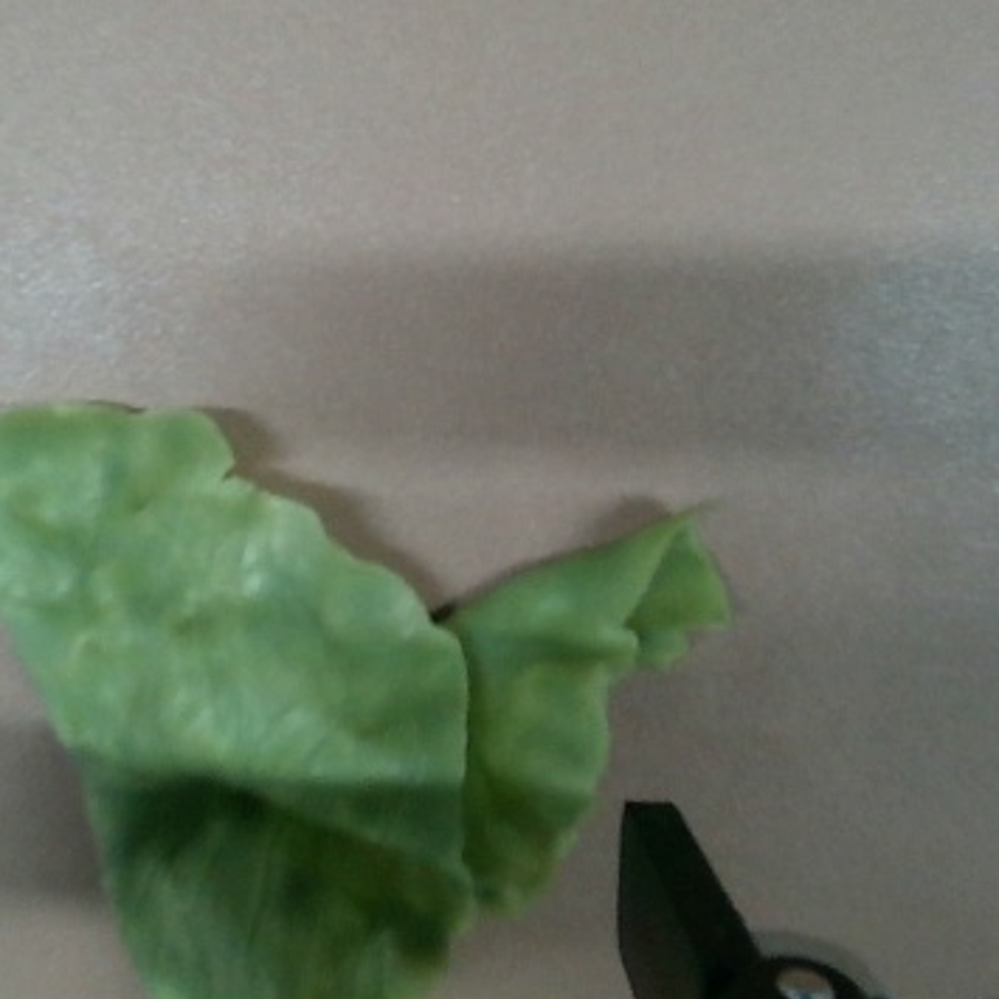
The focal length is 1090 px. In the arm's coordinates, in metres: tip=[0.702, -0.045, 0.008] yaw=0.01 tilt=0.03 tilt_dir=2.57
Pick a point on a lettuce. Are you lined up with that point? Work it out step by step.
Lettuce: at (325, 772)
Going straight down, the gripper lands at: (300, 852)
Offset right in the image ≈ 0.005 m
Offset up in the image ≈ 0.014 m
Image right, in the arm's axes = (cos(yaw), sin(yaw)) = (cos(0.01), sin(0.01)) = (1.000, 0.010)
Image up, in the arm's axes = (-sin(yaw), cos(yaw)) = (-0.010, 1.000)
Move = offset right × image right + offset up × image up = 0.005 × (1.000, 0.010) + 0.014 × (-0.010, 1.000) = (0.005, 0.014) m
Target = tip + move = (0.702, -0.045) + (0.005, 0.014) = (0.707, -0.031) m
Length of the move = √(0.005² + 0.014²) = 0.015 m
Lined up (within 0.02 m)? 0.015 < 0.02, so yes
